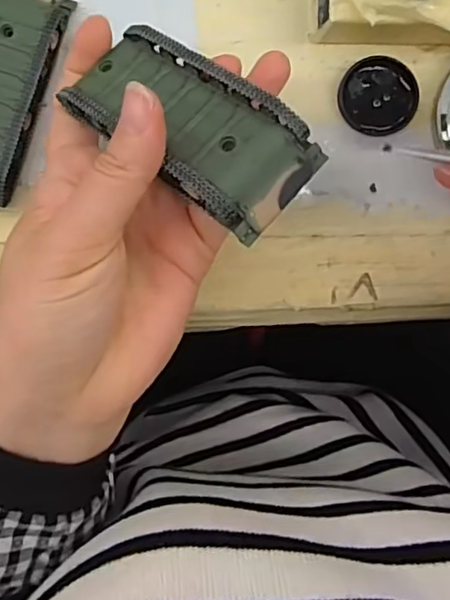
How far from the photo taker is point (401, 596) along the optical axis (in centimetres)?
20.9

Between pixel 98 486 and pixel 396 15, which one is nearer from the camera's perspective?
pixel 396 15

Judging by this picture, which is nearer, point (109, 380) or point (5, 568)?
point (109, 380)

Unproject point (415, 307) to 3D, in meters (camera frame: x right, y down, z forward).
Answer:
(0.089, 0.000, 0.278)

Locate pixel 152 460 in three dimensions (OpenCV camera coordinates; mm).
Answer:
(-43, 88, 349)

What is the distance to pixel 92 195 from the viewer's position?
0.173 m

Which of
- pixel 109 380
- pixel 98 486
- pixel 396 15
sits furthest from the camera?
pixel 98 486

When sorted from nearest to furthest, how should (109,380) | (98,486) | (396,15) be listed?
(109,380) < (396,15) < (98,486)

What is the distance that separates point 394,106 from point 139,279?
14.7 centimetres

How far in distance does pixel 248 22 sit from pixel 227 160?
105mm

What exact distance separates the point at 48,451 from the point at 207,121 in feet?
0.424

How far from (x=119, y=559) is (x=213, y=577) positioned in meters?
0.032

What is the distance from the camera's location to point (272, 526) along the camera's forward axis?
22.9cm

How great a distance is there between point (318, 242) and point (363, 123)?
2.35 inches

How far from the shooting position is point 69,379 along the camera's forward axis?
0.193 m

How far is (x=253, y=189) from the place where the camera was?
0.602 ft

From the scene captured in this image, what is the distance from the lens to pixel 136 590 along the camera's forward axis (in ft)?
0.657

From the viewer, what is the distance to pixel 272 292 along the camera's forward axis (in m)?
0.269

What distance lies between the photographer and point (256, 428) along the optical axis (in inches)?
13.89

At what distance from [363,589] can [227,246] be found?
0.135 metres

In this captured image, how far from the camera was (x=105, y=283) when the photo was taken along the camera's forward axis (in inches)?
7.14

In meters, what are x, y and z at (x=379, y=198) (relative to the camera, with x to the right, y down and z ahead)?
(0.072, -0.050, 0.267)
